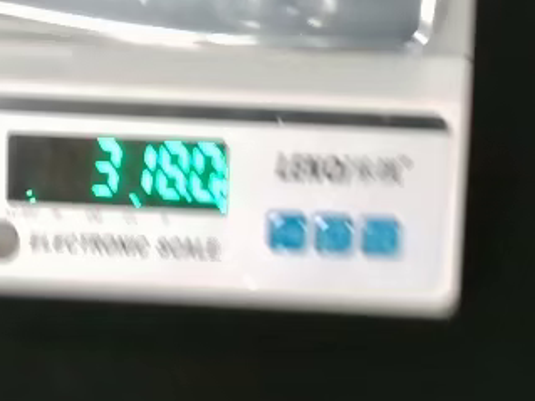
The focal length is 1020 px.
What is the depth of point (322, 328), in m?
0.397
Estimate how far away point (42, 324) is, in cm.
40.1
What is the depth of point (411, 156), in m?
0.358
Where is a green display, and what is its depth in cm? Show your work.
Position in the image: (116, 171)
Opposite edges: (9, 165), (227, 178)
Span in pixels = √((227 − 9)² + (178 − 165)²) = 218 px
Real span ≈ 7.7 cm
Distance = focal length × real span / span in pixels = 1020 × 7.7 / 218 = 36.0 cm
